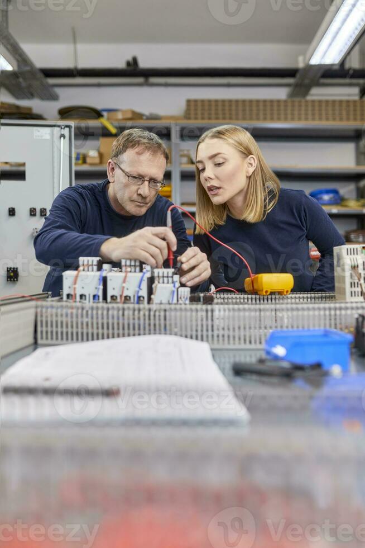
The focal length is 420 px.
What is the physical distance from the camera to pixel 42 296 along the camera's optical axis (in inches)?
40.2

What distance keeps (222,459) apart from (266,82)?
15.9ft

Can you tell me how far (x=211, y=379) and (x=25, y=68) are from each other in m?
4.09

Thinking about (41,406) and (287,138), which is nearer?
(41,406)

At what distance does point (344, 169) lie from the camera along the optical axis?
404 cm

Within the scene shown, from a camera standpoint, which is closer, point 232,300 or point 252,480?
point 252,480

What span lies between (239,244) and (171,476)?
137 cm

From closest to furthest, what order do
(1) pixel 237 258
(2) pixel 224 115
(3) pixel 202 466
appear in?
1. (3) pixel 202 466
2. (1) pixel 237 258
3. (2) pixel 224 115

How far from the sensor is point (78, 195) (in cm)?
174

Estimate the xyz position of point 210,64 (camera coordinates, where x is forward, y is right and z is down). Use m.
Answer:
(4.59, 0.31, -2.32)

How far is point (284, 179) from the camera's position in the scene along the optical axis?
4469mm

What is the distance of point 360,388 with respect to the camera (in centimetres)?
49

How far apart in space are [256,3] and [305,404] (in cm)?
412

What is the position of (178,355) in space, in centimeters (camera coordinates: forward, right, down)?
(59, -1, 12)

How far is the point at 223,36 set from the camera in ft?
14.3

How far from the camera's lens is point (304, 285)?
1.59 metres

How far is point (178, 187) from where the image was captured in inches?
156

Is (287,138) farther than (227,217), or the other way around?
(287,138)

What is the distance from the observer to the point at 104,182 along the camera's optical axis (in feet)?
5.97

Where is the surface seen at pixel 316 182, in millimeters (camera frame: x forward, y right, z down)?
(4473, 1445, -982)

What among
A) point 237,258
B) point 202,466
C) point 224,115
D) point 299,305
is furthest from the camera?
point 224,115

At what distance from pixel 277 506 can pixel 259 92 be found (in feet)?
15.9

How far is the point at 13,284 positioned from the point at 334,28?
3.12 metres
